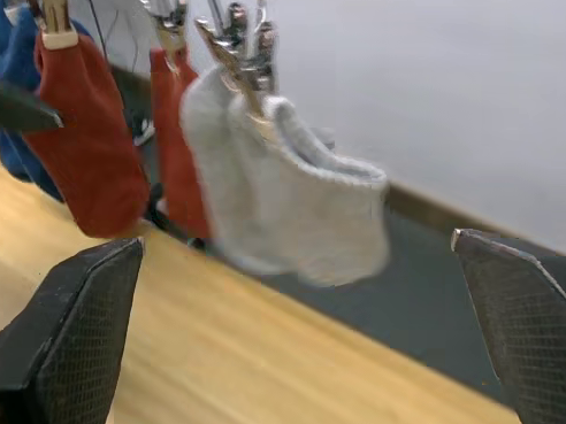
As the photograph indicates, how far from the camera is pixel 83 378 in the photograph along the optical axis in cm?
7.0

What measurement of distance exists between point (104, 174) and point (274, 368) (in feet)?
0.670

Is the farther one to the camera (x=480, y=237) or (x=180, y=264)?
(x=180, y=264)

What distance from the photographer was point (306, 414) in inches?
12.78

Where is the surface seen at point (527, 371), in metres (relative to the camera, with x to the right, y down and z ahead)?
(0.043, 0.028, 0.081)

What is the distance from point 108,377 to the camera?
82 millimetres

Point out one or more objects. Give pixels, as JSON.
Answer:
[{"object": "metal clips", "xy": [237, 46]}, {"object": "grey socks", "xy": [289, 195]}]

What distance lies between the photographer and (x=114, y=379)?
0.086 meters

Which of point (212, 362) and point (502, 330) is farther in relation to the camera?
point (212, 362)

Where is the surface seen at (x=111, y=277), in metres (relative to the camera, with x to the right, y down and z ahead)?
(-0.032, 0.012, 0.083)

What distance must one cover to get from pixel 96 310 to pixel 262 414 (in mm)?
280

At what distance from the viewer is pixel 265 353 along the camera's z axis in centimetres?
35.2

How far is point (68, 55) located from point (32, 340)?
0.917 feet

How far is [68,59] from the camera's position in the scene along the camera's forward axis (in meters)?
0.288

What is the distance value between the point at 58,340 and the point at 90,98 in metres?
0.288

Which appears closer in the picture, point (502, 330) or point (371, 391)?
point (502, 330)

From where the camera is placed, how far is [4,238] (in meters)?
0.408

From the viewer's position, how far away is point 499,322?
0.090 meters
